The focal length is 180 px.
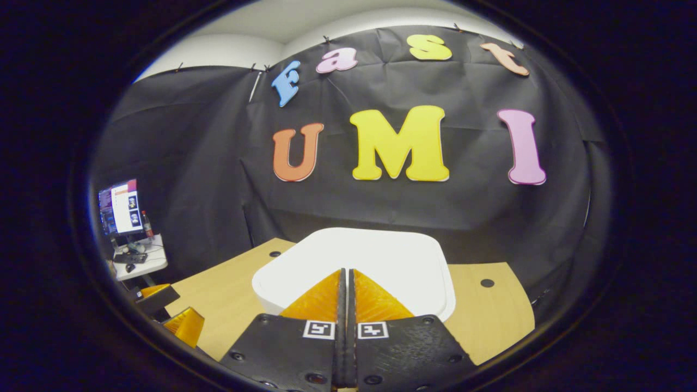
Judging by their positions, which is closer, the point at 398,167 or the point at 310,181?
the point at 398,167

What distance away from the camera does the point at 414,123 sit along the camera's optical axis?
0.524m

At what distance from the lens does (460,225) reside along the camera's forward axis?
514mm

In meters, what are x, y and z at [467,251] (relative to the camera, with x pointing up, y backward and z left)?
(-0.208, -0.522, -0.438)

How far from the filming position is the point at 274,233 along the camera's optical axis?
0.948 meters

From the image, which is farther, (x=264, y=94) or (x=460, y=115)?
(x=264, y=94)

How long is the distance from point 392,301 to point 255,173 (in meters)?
1.058

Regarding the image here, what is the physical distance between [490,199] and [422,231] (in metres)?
0.284

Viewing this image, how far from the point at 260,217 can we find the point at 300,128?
64.4 cm

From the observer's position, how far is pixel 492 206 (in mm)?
442

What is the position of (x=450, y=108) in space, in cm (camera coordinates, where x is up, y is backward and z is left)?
(37.7, -44.9, -34.9)

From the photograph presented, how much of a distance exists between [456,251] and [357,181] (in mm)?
494

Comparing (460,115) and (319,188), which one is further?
(319,188)

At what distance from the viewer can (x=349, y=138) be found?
64.9cm

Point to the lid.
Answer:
(354,253)

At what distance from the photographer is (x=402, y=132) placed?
552mm

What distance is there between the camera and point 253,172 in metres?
0.916

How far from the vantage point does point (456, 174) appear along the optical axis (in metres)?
0.495
